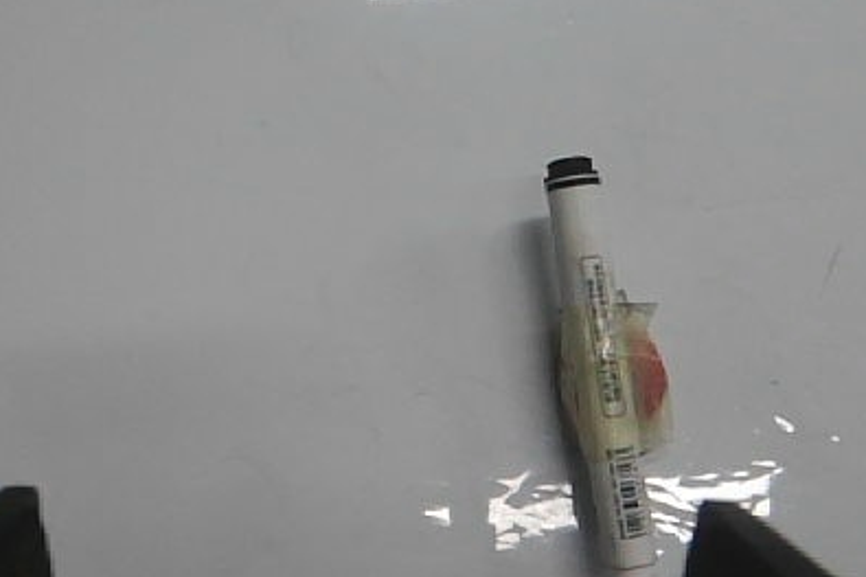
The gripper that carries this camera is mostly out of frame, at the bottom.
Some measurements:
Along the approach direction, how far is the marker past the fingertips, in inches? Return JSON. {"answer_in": 6.8}
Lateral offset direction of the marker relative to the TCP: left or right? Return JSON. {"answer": "right"}
